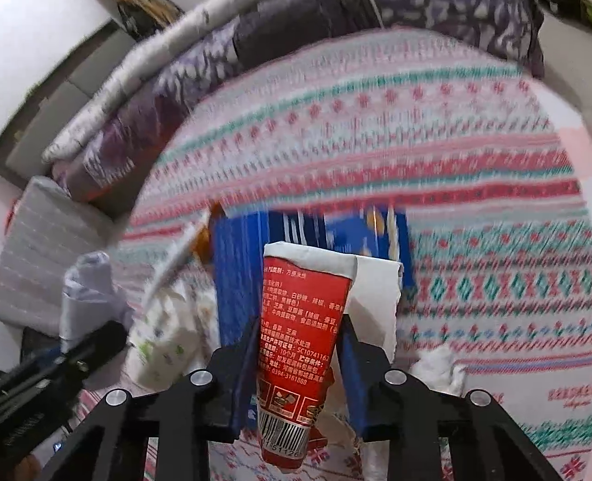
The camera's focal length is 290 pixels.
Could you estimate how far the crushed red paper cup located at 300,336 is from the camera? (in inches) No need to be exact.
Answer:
4
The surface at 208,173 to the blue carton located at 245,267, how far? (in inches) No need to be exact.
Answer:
9
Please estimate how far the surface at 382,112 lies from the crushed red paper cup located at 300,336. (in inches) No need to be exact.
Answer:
9
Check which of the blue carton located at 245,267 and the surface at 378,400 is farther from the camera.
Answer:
blue carton located at 245,267
